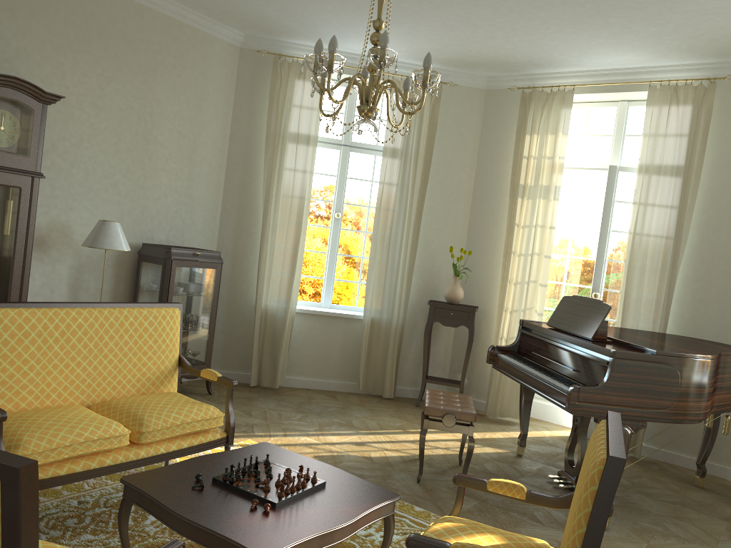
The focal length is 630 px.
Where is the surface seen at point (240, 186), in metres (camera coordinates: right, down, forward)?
(-1.31, -0.92, 6.65)

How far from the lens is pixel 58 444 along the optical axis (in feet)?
9.50

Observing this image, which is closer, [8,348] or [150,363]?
[8,348]

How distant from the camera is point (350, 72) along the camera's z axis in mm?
6750

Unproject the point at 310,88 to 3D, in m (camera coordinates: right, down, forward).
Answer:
(-0.56, -1.91, 6.53)

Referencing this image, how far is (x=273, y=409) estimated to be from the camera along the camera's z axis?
5.86 meters

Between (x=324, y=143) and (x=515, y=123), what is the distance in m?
2.10

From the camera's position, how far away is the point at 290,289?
651 centimetres

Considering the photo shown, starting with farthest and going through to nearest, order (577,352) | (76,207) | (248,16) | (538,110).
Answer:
(538,110) → (248,16) → (76,207) → (577,352)

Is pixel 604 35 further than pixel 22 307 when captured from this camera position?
Yes

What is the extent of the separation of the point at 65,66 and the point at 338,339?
145 inches

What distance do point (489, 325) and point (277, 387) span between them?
2354 millimetres

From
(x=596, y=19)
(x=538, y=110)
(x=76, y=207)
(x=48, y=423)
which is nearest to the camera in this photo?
(x=48, y=423)

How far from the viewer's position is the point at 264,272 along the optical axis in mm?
6565

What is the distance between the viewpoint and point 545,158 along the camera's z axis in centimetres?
640

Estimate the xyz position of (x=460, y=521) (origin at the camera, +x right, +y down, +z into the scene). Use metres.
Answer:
(0.37, 0.98, 2.49)

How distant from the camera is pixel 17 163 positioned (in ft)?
14.7

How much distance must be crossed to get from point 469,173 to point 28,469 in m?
6.22

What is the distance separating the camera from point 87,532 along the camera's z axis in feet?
10.4

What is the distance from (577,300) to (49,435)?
12.0 feet

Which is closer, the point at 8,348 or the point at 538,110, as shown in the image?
the point at 8,348

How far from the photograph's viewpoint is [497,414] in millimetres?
6554

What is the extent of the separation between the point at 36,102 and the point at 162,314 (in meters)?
1.92
